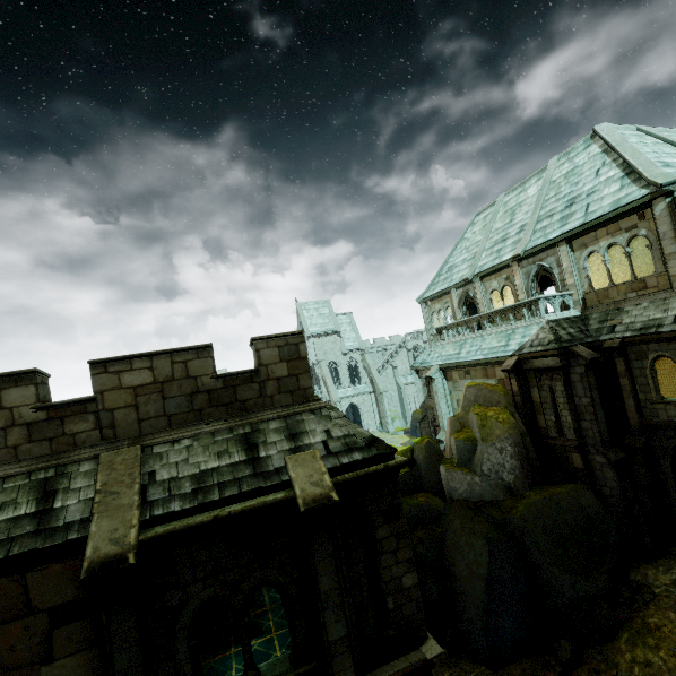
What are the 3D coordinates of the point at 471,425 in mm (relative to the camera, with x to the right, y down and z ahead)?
(6541, 4320, 17607)

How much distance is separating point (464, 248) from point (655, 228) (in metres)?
14.5

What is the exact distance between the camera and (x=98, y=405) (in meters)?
8.12

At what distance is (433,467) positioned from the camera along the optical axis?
19731 mm

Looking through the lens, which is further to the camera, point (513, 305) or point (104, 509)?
point (513, 305)

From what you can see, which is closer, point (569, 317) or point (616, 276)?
point (569, 317)

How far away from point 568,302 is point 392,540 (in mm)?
15698

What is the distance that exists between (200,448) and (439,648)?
23.4 feet

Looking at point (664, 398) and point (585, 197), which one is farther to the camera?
point (585, 197)

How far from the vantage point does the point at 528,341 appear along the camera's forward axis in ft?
58.1

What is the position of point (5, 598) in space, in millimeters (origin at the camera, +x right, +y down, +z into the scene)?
(-5749, 4512, 6134)

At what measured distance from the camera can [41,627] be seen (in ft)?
20.4

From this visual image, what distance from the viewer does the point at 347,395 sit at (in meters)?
53.0

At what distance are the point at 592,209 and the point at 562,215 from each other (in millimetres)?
1969

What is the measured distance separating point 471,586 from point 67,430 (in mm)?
14980

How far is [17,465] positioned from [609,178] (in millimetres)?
24357

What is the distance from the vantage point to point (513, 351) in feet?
59.9

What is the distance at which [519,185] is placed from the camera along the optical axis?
1001 inches

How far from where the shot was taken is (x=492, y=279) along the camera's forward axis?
2363 cm

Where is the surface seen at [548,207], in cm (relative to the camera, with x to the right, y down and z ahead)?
(1207, -743, 2092)

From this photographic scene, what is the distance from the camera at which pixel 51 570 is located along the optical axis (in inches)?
251

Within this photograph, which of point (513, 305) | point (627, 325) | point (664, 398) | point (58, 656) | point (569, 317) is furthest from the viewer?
point (513, 305)

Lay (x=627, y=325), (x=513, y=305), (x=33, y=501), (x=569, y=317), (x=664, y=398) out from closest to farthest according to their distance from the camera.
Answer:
1. (x=33, y=501)
2. (x=664, y=398)
3. (x=627, y=325)
4. (x=569, y=317)
5. (x=513, y=305)
